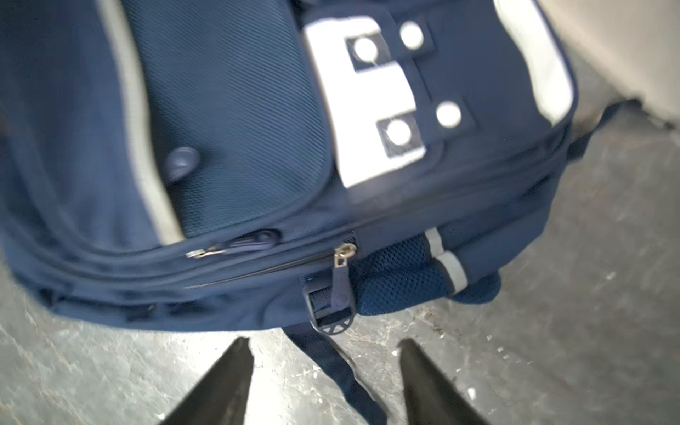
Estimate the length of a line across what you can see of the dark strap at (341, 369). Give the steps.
Physical span ≈ 2.4 cm
Endpoints: (331, 379), (351, 361)
Span in the image = √((351 − 331)² + (379 − 361)²) = 27 px
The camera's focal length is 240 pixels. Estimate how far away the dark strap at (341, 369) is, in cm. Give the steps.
Distance = focal length × physical span / span in the image = 240 × 2.4 / 27 = 21.3 cm
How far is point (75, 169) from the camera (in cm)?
12.3
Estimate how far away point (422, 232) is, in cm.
17.0
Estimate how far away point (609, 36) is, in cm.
27.4
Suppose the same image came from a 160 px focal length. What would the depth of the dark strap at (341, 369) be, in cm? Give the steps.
Distance = focal length × physical span / span in the image = 160 × 2.4 / 27 = 14.2 cm
